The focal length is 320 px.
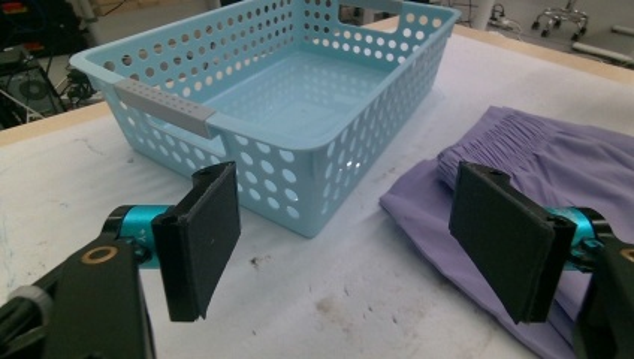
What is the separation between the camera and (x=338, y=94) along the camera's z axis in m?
0.365

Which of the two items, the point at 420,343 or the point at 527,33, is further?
the point at 527,33

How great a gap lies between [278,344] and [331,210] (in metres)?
0.089

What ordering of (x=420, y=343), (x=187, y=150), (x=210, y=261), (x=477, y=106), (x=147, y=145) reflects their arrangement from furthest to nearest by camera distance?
(x=477, y=106) → (x=147, y=145) → (x=187, y=150) → (x=420, y=343) → (x=210, y=261)

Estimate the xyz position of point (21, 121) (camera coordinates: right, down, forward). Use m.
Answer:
(-1.069, -0.206, 1.169)

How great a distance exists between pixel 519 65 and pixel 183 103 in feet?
1.574

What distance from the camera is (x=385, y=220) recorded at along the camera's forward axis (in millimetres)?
228

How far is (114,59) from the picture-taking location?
9.92 inches

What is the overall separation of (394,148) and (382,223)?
3.83 inches

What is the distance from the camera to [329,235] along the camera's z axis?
216mm

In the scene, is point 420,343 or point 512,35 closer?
point 420,343

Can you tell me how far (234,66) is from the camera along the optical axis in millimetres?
357

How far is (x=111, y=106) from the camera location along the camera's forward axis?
9.97 inches

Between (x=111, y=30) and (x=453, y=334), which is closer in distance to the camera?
(x=453, y=334)

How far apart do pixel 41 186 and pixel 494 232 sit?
0.305 metres

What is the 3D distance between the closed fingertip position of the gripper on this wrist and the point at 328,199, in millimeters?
92

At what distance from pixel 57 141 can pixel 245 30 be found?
0.697 feet

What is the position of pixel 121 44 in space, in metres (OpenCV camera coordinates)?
(-0.153, -0.107, 0.254)

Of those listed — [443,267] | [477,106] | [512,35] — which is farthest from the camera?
[512,35]

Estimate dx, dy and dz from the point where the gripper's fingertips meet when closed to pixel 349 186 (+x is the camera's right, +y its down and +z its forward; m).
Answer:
(0.014, -0.001, 0.122)

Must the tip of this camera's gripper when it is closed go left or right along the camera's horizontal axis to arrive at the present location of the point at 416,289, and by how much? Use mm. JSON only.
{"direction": "right", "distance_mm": 48}

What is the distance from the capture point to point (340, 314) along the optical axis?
17.3cm

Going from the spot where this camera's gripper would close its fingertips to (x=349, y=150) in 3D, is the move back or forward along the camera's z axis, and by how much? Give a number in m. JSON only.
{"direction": "forward", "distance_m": 0.088}

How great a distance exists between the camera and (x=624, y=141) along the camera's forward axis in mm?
274

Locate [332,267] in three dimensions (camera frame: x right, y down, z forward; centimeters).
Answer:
(1.0, 5.4, 19.7)

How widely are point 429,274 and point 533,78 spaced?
1.216 ft

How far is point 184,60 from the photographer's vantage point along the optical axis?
305mm
